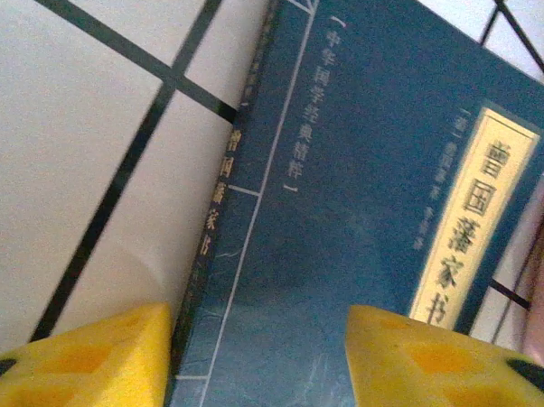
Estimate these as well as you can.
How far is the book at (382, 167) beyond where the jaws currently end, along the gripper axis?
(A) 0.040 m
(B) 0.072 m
(A)
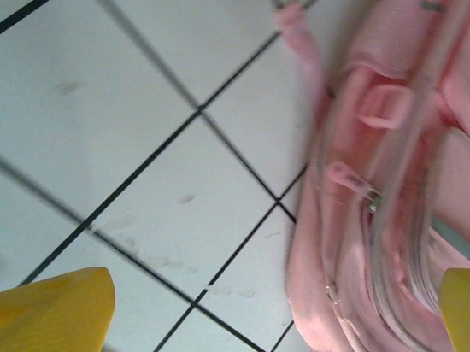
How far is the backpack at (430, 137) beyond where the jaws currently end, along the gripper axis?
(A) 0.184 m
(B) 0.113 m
(A)
